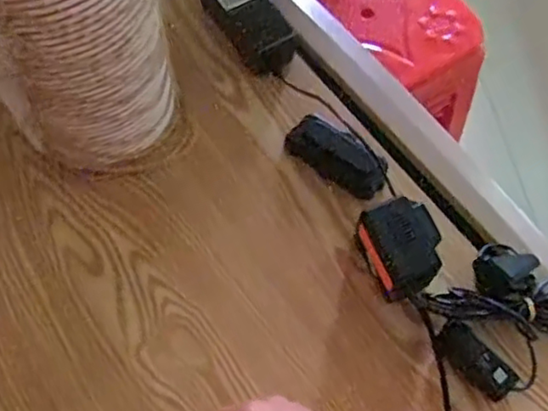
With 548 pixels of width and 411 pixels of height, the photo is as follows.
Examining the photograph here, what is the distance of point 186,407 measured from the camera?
0.565 meters

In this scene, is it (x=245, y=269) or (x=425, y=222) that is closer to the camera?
(x=425, y=222)

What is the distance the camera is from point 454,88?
105.9cm

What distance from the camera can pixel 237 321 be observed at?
60.9 cm

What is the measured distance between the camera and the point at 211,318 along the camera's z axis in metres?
0.608

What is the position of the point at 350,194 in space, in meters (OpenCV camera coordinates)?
(0.080, -0.011, 0.665)

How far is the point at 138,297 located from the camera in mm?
607

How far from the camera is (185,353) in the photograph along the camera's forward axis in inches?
22.98

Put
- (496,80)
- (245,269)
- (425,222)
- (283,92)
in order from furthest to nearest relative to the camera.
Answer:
(496,80)
(283,92)
(245,269)
(425,222)

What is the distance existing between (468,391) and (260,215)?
26.3 centimetres

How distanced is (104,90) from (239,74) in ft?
0.647

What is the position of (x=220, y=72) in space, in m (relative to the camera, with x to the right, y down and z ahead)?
(-0.060, -0.148, 0.720)

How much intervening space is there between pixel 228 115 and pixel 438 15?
0.468 m

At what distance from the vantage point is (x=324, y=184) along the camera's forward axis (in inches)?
26.43

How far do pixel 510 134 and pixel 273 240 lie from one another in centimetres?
123.6

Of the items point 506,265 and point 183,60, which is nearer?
point 506,265

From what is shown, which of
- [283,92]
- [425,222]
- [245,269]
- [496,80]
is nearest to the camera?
[425,222]

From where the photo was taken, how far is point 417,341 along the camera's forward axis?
0.591 m

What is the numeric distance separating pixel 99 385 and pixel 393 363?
268 millimetres

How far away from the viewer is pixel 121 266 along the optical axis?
0.621 m

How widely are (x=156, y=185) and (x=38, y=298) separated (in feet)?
0.529

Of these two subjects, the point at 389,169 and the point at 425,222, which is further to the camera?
the point at 389,169

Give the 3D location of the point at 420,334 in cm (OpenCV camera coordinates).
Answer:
(13.7, 12.1, 59.2)
